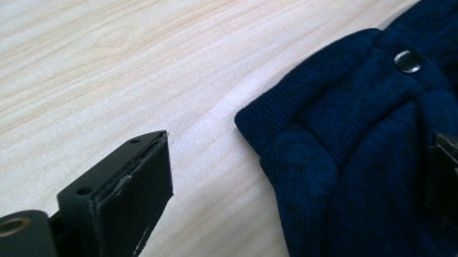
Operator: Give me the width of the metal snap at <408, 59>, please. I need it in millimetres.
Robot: Approximately 12 millimetres.
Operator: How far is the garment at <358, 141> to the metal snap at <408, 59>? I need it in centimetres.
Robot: Approximately 5 centimetres.
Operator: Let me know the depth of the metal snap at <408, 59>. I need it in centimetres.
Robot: Approximately 13 centimetres.
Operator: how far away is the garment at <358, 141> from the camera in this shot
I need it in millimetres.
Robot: Approximately 109 millimetres.
